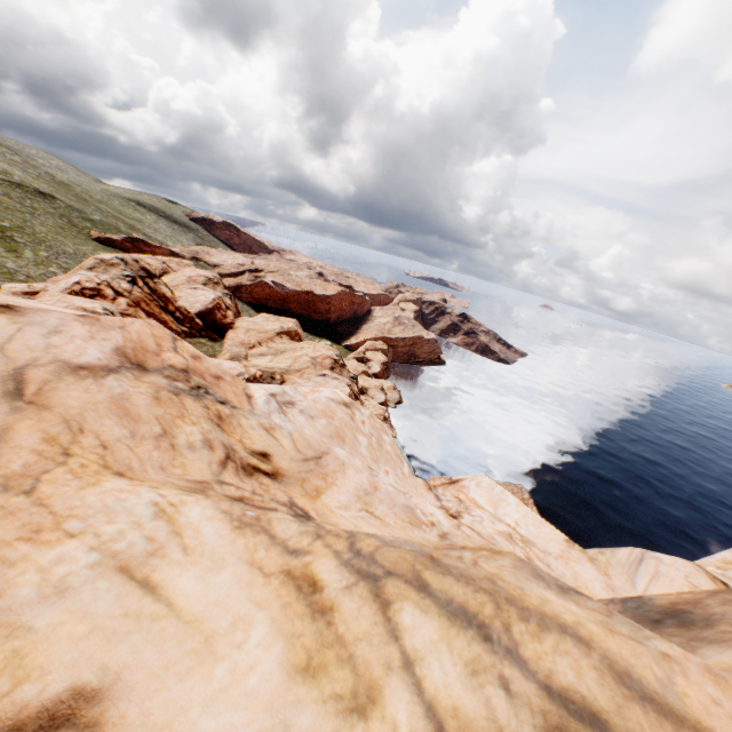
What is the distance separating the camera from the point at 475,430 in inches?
2478

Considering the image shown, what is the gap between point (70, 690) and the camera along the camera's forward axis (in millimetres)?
3303

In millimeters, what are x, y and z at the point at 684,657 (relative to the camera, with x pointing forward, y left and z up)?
(4359, -3794, -3467)

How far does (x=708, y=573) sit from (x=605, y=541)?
41.1 metres

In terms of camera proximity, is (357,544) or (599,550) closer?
(357,544)

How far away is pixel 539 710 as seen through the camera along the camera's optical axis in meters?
3.71

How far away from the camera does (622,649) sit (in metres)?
4.39

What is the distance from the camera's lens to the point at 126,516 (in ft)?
17.2

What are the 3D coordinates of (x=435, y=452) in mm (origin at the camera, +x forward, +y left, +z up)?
(53000, -10020, -12505)

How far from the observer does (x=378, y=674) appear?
3969mm

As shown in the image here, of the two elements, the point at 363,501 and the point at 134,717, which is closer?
the point at 134,717

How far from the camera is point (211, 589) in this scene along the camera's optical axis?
4.67 metres

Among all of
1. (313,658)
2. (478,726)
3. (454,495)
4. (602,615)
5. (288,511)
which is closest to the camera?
(478,726)

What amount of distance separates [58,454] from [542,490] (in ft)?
185

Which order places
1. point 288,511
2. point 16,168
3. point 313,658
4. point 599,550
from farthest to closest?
point 16,168
point 599,550
point 288,511
point 313,658

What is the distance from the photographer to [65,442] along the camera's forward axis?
19.5 feet

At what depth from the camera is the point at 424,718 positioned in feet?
11.8

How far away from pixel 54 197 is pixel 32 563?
279 feet

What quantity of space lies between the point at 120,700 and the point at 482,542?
9.12 m

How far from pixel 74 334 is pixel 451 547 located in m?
8.81

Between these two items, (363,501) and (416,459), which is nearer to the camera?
(363,501)

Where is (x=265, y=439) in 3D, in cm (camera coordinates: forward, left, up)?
(992, 271, -200)

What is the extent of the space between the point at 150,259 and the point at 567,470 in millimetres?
75184
